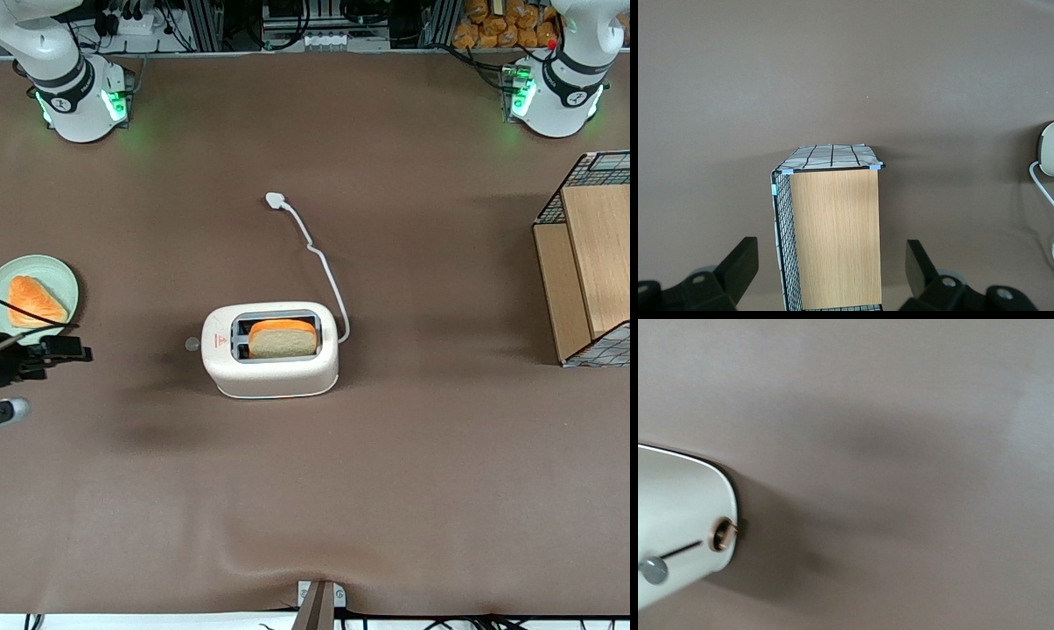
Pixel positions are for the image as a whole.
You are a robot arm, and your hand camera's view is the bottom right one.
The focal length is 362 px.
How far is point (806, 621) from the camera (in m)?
0.430
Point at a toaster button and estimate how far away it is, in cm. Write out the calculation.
Position in the image: (653, 571)
Opposite edges: (644, 559), (664, 581)
Span in pixels = √((664 - 644)² + (581 - 559)²) = 30 px
Real span ≈ 2.5 cm
Depth = focal length × real span / span in pixels = 362 × 2.5 / 30 = 30.2 cm
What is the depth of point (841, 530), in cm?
38.6
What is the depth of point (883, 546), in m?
0.374
